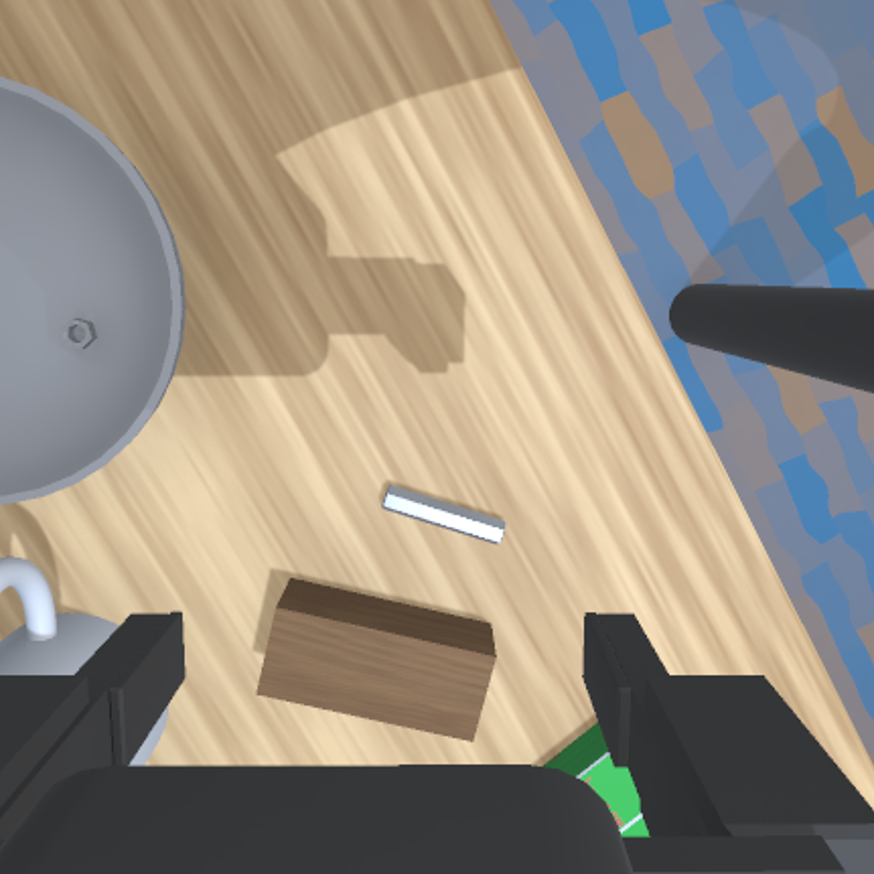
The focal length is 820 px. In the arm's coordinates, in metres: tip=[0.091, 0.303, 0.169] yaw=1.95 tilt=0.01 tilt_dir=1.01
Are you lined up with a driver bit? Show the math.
Driver bit: at (443, 514)
Going straight down, the gripper lands at: (412, 450)
Gap right in the image ≈ 0.011 m
Gap up in the image ≈ -0.023 m
Image right, in the arm's axes = (cos(yaw), sin(yaw)) = (cos(1.95), sin(1.95)) = (-0.370, 0.929)
Image up, in the arm's axes = (-sin(yaw), cos(yaw)) = (-0.929, -0.370)
Move = gap right × image right + gap up × image up = 0.011 × (-0.370, 0.929) + (-0.023) × (-0.929, -0.370) = (0.017, 0.019) m
Target = tip + move = (0.091, 0.303) + (0.017, 0.019) = (0.108, 0.322) m
Length of the move = √(0.017² + 0.019²) = 0.025 m
Lined up (within 0.02 m)? 0.025 ≥ 0.02, so no
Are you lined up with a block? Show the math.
Block: at (378, 660)
Going straight down, the gripper lands at: (412, 450)
Gap right in the image ≈ -0.011 m
Gap up in the image ≈ -0.071 m
Image right, in the arm's axes = (cos(yaw), sin(yaw)) = (cos(1.95), sin(1.95)) = (-0.370, 0.929)
Image up, in the arm's axes = (-sin(yaw), cos(yaw)) = (-0.929, -0.370)
Move = gap right × image right + gap up × image up = -0.011 × (-0.370, 0.929) + (-0.071) × (-0.929, -0.370) = (0.070, 0.016) m
Target = tip + move = (0.091, 0.303) + (0.070, 0.016) = (0.161, 0.319) m
Length of the move = √(0.070² + 0.016²) = 0.072 m
Lined up (within 0.02 m)? 0.072 ≥ 0.02, so no
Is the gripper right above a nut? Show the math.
Nut: at (71, 337)
Going straight down, the gripper lands at: (412, 450)
Gap right in the image ≈ -0.122 m
Gap up in the image ≈ 0.042 m
Image right, in the arm's axes = (cos(yaw), sin(yaw)) = (cos(1.95), sin(1.95)) = (-0.370, 0.929)
Image up, in the arm's axes = (-sin(yaw), cos(yaw)) = (-0.929, -0.370)
Move = gap right × image right + gap up × image up = -0.122 × (-0.370, 0.929) + 0.042 × (-0.929, -0.370) = (0.006, -0.129) m
Target = tip + move = (0.091, 0.303) + (0.006, -0.129) = (0.097, 0.174) m
Length of the move = √(0.006² + (-0.129)²) = 0.129 m
Lined up (within 0.02 m)? 0.129 ≥ 0.02, so no
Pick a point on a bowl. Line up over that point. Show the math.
Bowl: at (9, 284)
Going straight down, the gripper lands at: (412, 450)
Gap right in the image ≈ -0.145 m
Gap up in the image ≈ 0.061 m
Image right, in the arm's axes = (cos(yaw), sin(yaw)) = (cos(1.95), sin(1.95)) = (-0.370, 0.929)
Image up, in the arm's axes = (-sin(yaw), cos(yaw)) = (-0.929, -0.370)
Move = gap right × image right + gap up × image up = -0.145 × (-0.370, 0.929) + 0.061 × (-0.929, -0.370) = (-0.003, -0.157) m
Target = tip + move = (0.091, 0.303) + (-0.003, -0.157) = (0.088, 0.146) m
Length of the move = √((-0.003)² + (-0.157)²) = 0.157 m
Lined up before the move (within 0.02 m)? 0.157 ≥ 0.02, so no
